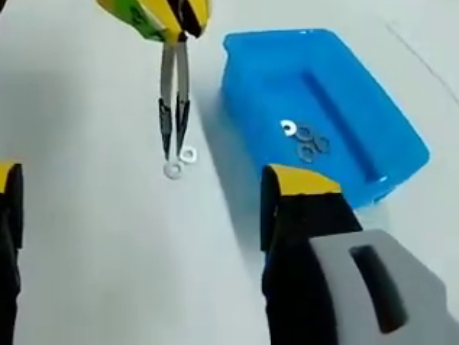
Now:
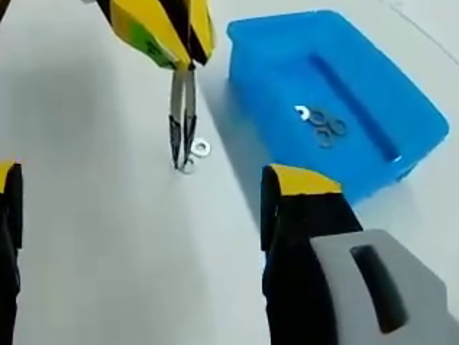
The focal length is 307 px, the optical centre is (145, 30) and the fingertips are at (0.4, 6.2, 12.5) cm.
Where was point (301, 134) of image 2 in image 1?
[286, 148]
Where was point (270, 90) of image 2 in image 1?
[259, 104]
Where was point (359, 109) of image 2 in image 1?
[345, 128]
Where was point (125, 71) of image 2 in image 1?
[118, 73]
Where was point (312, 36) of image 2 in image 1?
[305, 54]
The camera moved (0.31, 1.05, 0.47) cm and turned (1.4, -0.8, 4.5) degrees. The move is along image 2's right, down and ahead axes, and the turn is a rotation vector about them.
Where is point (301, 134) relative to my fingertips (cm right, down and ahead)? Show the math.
Same point in image 1: (286, 148)
Lens distortion: too large to triangulate
Depth: about 15.2 cm
Right of the camera: about 9.0 cm
Down from the camera: about 5.9 cm
From the fingertips = (right, down, depth) - fingertips = (9.0, 5.9, 15.2) - (0.4, 6.2, 12.5) = (8.6, -0.3, 2.7) cm
Between the fingers? no
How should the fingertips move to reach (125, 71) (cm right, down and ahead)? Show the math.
Same point in image 1: (118, 73)
Lens distortion: small
With the camera's turn undone = (118, 73) rotated by (-1.4, 0.8, -4.5) degrees = (126, 82)
Shift in y = 82 - 71 = 11 px
Pixels from centre = 82 - 30 = 52 px
Depth = (focal length * move down - pixels from centre * move ahead) / shift = (307 * 1.05 - 52 * 0.47) / 11 = (322.35 - 24.44) / 11 = 297.91 / 11 = 27.1 cm
Right of the camera = (x - centre x) * depth / focal length = (125 - 145) * 27.1 / 307 = -1.8 cm
Down from the camera = (y - centre y) * depth / focal length = (71 - 30) * 27.1 / 307 = 3.6 cm
From the fingertips = (right, down, depth) - fingertips = (-1.8, 3.6, 27.1) - (0.4, 6.2, 12.5) = (-2.2, -2.6, 14.6) cm
Between the fingers? no
